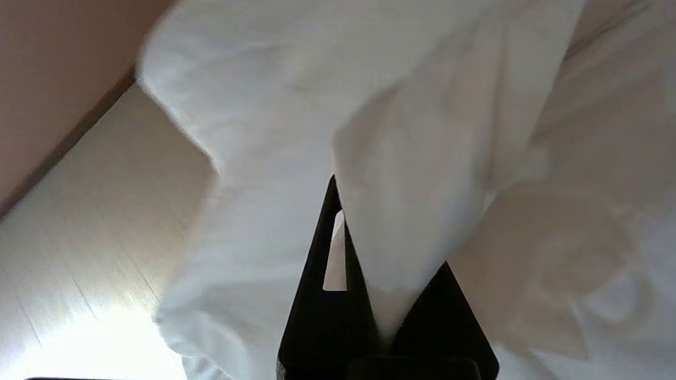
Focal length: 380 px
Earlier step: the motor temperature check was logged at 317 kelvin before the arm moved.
Find the depth of the light wooden floor at pixel (77, 241). I need it in feet. Leave out the unit.
Answer: 4.5
depth of pixel (134, 188)
I need it in feet. Leave out the unit.
Answer: 4.4
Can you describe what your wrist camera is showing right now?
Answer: White fabric fills most of the view, and a fold of it hangs down between my two black gripper fingers. On the left there is a pale floor with bright light falling on it, meeting a pinkish-brown wall along a dark strip.
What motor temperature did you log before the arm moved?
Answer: 317 kelvin
How far is pixel (53, 283) from where the picture was taken in feet? Leave out the unit.
Answer: 4.4
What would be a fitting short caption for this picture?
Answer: Black gripper at a fold of white fabric
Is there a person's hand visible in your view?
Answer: No, none is visible.
